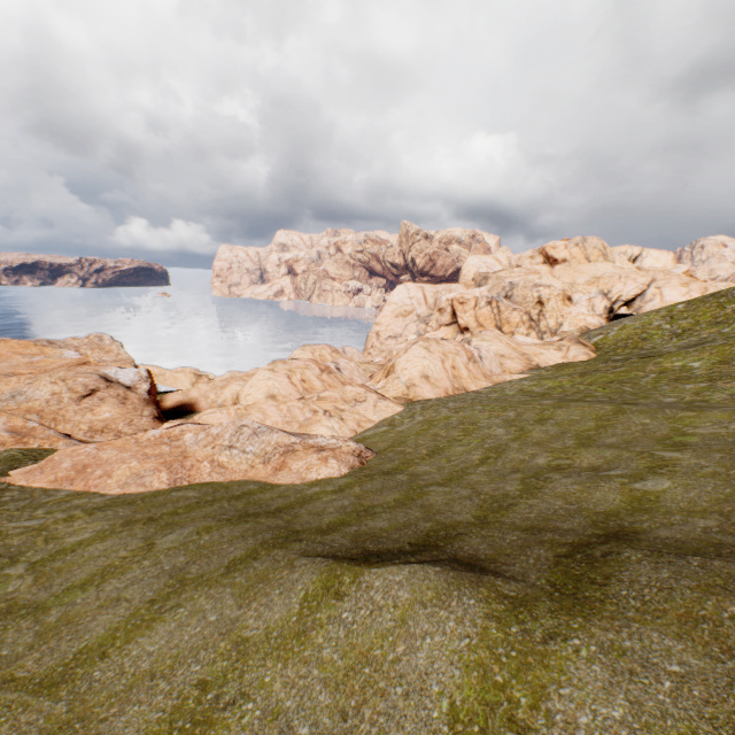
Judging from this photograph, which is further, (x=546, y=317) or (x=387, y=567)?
(x=546, y=317)

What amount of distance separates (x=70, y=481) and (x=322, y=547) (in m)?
16.4

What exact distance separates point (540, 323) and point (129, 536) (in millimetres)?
73923

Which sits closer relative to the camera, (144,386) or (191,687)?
(191,687)

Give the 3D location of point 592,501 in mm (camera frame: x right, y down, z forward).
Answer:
(6758, 4027, 11062)

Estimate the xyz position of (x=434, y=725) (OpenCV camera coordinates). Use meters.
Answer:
(0.78, 4.14, 4.26)

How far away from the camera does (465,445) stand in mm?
20047

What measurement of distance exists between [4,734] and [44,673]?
1129 millimetres

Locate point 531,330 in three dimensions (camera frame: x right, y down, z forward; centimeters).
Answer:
(3178, -725, 7138)

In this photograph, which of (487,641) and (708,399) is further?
(708,399)

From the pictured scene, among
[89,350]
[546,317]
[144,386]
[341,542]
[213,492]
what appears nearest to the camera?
[341,542]

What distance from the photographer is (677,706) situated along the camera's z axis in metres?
3.85

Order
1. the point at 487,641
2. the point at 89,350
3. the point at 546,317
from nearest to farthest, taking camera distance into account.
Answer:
the point at 487,641
the point at 89,350
the point at 546,317

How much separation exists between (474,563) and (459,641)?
2.54 metres

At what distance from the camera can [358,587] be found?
6.19 meters

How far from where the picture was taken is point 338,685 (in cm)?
504

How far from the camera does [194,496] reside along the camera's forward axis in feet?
51.1

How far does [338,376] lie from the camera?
4072 cm

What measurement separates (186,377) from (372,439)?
1835 inches

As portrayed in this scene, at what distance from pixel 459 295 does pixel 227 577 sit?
7798 centimetres

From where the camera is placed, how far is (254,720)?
501cm

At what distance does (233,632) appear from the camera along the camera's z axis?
257 inches

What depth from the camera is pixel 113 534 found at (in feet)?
40.0
